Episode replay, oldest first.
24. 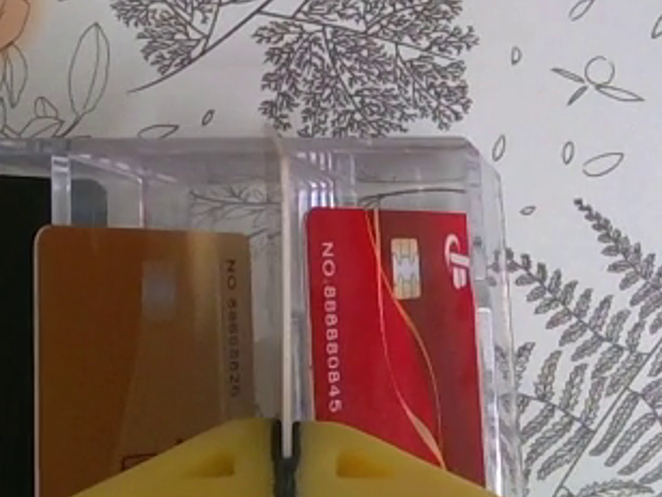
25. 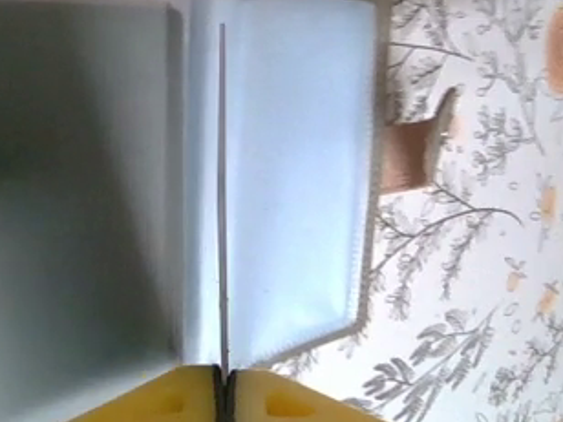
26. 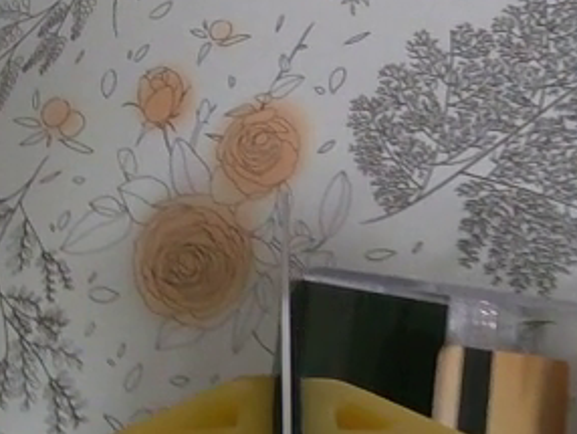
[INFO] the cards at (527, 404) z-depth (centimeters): 19
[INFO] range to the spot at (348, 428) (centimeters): 8
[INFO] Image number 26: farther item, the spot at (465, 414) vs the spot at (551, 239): spot at (551, 239)
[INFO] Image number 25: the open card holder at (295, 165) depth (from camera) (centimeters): 19
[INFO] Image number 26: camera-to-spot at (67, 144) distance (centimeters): 27
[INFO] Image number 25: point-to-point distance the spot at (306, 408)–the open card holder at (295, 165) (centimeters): 12
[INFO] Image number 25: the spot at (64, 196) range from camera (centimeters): 14
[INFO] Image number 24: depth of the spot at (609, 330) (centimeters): 19
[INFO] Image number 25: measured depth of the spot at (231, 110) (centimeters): 18
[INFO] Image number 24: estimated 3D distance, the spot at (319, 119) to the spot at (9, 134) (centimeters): 7
